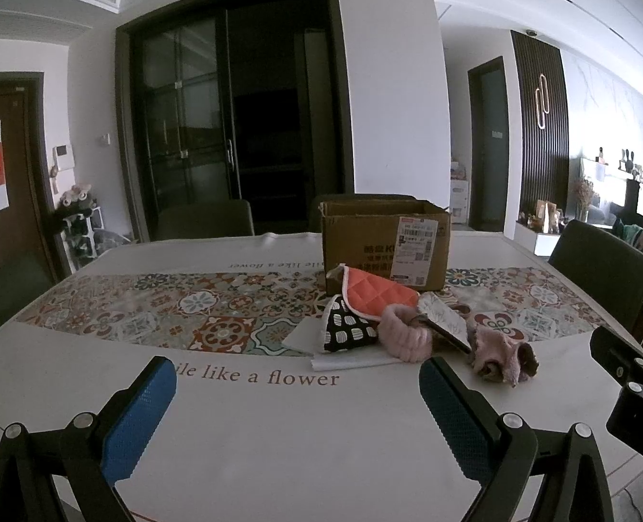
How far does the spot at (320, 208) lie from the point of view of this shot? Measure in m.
about 0.565 m

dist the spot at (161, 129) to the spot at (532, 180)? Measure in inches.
about 128.0 in

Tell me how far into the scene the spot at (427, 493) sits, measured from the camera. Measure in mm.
about 196 mm

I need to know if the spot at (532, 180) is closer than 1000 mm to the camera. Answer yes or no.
no

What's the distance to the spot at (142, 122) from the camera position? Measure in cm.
about 166.1 cm

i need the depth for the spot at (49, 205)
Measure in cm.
about 147.0 cm

